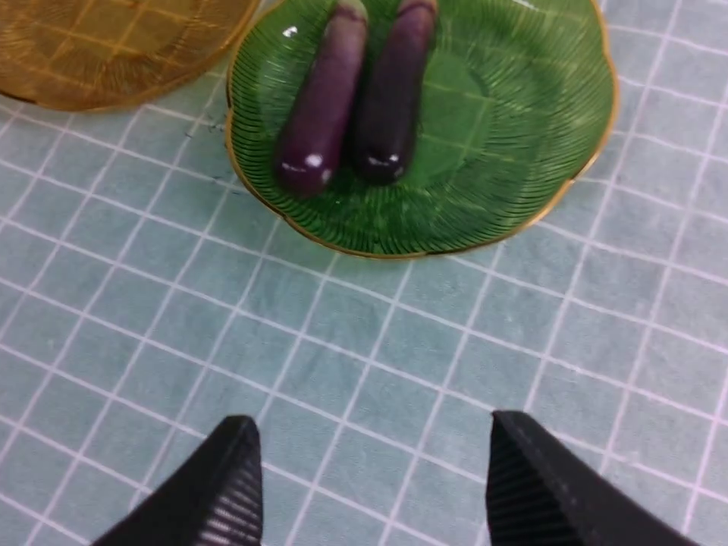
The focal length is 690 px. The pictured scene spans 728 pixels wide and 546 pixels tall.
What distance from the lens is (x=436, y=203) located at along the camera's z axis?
45.2cm

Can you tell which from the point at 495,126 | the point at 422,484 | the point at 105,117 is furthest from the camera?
the point at 105,117

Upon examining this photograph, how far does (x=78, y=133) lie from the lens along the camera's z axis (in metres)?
0.514

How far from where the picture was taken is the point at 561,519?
0.267 ft

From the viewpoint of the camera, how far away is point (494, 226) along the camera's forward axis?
427 millimetres

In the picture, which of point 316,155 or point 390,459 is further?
point 316,155

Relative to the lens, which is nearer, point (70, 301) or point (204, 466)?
point (204, 466)

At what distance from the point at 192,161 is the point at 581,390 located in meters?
0.302

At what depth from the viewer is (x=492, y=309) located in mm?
422

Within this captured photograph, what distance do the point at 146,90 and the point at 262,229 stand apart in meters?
0.148

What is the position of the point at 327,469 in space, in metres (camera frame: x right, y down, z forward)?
(-0.021, 0.114, 0.397)

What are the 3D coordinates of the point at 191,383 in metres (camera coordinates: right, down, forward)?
(-0.108, 0.069, 0.428)

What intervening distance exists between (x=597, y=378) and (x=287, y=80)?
0.951 feet

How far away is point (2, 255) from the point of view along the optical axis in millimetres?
482

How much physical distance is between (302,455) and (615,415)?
0.589 feet

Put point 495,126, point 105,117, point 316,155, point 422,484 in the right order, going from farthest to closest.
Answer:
point 105,117 → point 495,126 → point 316,155 → point 422,484

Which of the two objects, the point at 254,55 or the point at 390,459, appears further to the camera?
the point at 254,55

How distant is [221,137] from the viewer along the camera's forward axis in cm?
49.5

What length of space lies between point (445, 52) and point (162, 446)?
0.329 metres

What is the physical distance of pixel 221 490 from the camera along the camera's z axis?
3.54 inches

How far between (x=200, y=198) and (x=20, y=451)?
0.653 ft

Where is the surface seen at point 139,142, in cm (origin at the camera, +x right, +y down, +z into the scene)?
(-16.5, -9.5, 50.3)

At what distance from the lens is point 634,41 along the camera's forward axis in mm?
480
